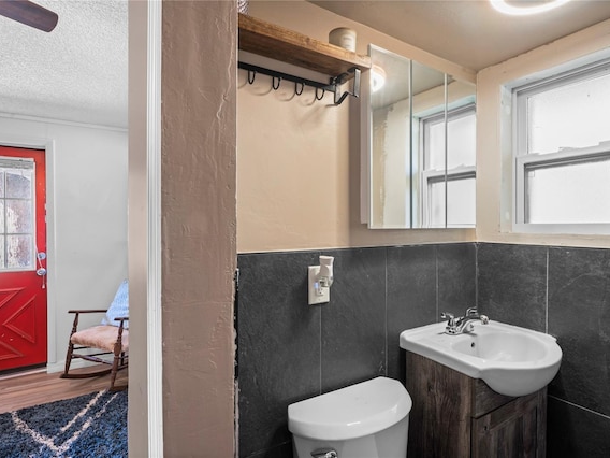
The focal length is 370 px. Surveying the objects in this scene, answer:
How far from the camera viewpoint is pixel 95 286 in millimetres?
3397

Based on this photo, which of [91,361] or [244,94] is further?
[91,361]

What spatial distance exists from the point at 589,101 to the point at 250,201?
1.56 m

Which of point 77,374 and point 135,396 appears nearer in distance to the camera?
point 135,396

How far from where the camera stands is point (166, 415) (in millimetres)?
457

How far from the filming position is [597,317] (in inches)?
58.1

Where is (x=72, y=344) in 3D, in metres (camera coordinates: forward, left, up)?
(3.03, 1.86, -0.93)

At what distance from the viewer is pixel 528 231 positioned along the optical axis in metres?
1.74

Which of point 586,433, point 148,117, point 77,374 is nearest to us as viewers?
point 148,117

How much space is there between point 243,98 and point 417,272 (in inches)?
41.6

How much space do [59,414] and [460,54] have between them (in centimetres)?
320

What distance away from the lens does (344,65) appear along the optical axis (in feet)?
4.38

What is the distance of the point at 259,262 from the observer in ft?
4.17

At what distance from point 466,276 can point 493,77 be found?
3.38 feet

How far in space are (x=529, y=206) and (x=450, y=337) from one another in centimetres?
79

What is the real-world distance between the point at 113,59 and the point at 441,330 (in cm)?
229

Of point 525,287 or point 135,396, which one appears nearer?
point 135,396

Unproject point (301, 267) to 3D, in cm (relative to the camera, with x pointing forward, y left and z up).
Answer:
(136, 1, -14)

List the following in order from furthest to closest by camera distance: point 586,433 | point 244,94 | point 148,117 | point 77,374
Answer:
point 77,374, point 586,433, point 244,94, point 148,117

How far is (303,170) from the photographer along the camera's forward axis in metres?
1.39

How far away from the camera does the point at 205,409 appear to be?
48 cm

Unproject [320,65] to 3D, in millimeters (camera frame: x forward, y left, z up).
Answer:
(1330, -58, 593)

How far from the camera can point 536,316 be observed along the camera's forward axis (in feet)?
5.50
